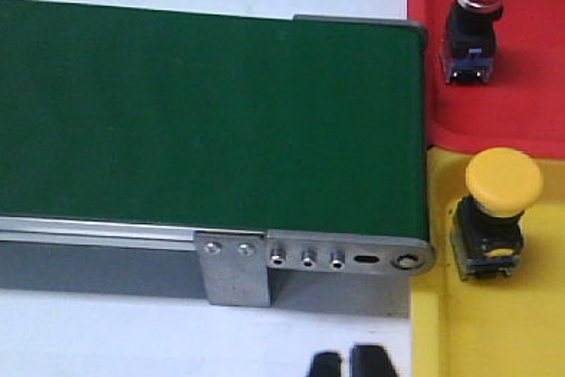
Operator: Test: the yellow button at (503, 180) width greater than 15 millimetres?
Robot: Yes.
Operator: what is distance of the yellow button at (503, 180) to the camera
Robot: Its depth is about 341 millimetres.
